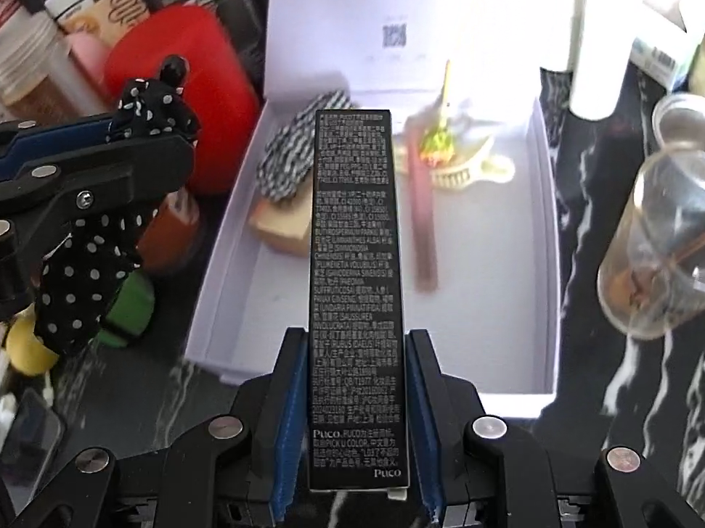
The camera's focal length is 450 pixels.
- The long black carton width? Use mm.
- 25 millimetres
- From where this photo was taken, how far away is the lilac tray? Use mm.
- 259 millimetres
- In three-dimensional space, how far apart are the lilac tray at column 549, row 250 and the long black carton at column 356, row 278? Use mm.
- 182 millimetres
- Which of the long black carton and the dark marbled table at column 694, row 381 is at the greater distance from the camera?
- the dark marbled table
